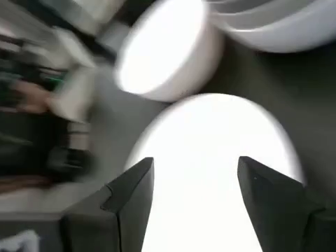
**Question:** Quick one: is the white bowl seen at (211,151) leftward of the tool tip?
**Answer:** no

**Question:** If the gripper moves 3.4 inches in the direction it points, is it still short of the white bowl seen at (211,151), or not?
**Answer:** yes

